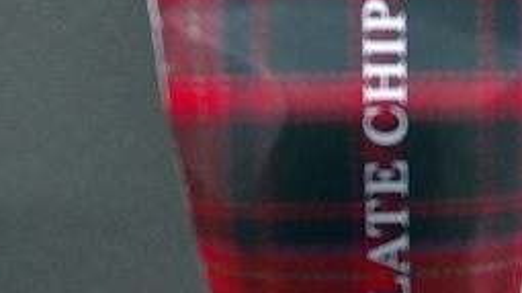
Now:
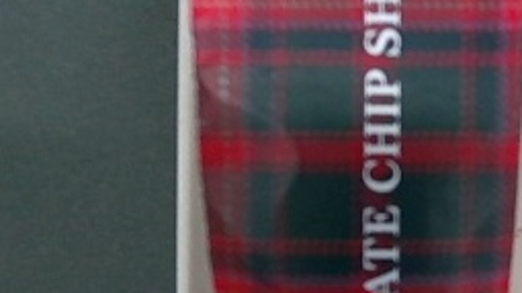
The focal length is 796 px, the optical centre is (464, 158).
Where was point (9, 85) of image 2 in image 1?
out of view
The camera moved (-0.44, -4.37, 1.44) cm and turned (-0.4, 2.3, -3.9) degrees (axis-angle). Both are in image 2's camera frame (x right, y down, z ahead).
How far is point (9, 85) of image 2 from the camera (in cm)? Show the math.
Same point in image 1: out of view, so can't triangulate
Depth ≈ 18.2 cm
